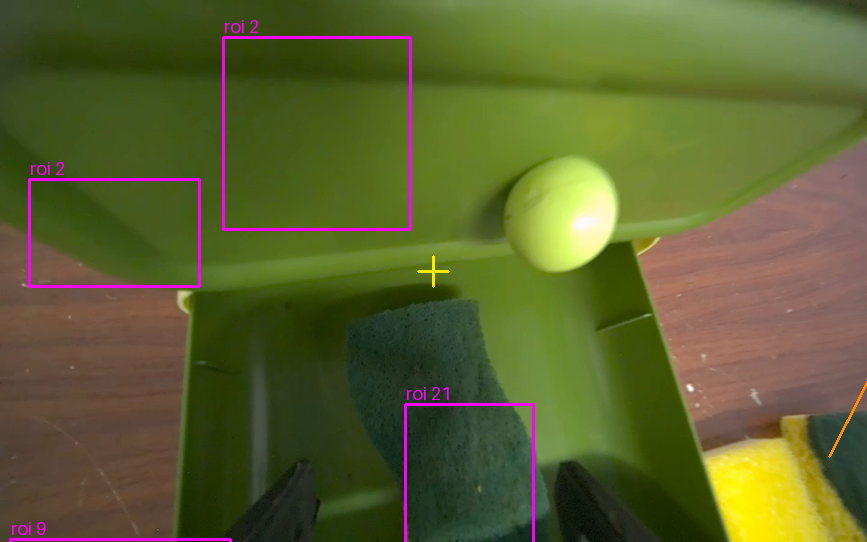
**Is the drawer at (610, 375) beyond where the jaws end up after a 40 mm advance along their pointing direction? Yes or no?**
yes

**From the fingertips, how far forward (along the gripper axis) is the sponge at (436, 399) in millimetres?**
30 mm

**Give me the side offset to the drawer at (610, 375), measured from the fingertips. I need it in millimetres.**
right by 99 mm

